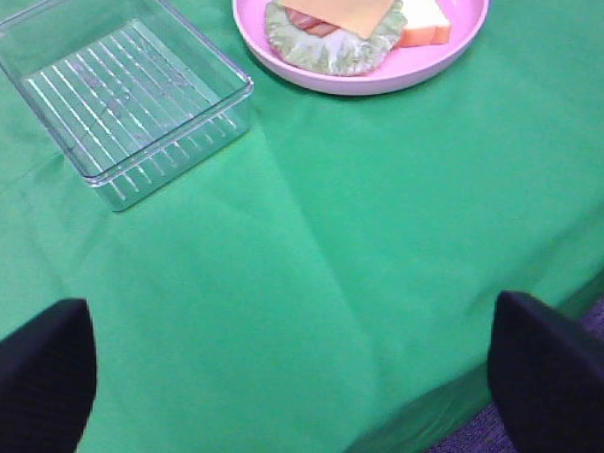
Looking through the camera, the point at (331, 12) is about 46.8 cm away.
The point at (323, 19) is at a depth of 46.6 cm.
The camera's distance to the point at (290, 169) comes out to 42.8 cm.
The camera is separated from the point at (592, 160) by 42.2 cm.
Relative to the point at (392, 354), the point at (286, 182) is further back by 6.4 cm.
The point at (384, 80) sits 43.5 cm from the camera.
